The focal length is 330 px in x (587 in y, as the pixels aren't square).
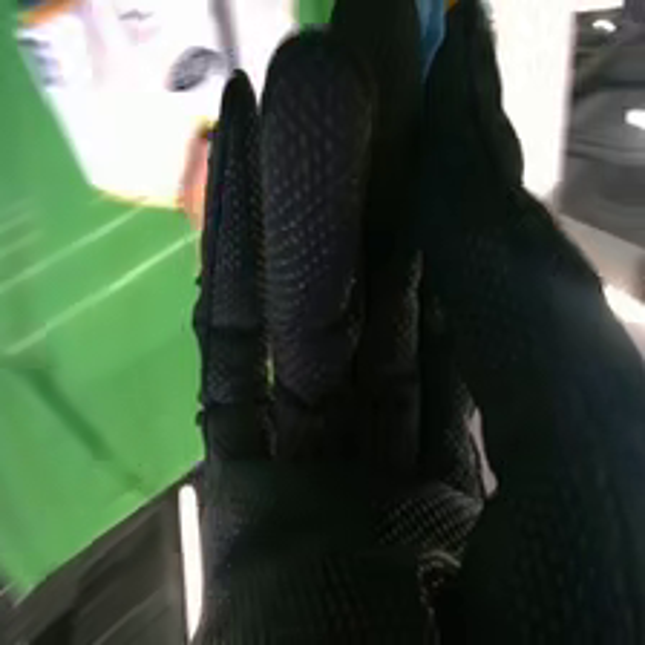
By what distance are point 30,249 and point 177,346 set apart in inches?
16.29

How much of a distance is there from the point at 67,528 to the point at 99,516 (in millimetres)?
91

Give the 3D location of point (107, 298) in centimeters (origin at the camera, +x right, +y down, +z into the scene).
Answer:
(-66.4, -3.8, 98.5)

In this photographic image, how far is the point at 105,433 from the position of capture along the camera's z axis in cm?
109.4

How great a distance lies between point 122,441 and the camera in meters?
1.129

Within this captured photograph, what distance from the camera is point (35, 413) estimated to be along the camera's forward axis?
3.216 ft

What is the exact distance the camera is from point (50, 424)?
100.6 centimetres

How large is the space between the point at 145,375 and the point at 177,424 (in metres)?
0.166

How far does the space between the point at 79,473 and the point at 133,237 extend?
51.3 cm

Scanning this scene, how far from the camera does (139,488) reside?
3.951 feet

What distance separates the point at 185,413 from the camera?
121.5 centimetres

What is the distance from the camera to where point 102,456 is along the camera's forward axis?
110.9 centimetres

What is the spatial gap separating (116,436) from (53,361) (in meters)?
0.235

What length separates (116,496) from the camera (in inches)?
46.10

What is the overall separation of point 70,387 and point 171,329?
304 millimetres

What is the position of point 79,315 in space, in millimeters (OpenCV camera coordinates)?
(-735, -8, 961)

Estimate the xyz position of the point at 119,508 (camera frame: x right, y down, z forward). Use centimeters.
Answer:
(-75.9, 38.9, 118.7)

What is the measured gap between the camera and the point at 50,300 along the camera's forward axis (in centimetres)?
91.6
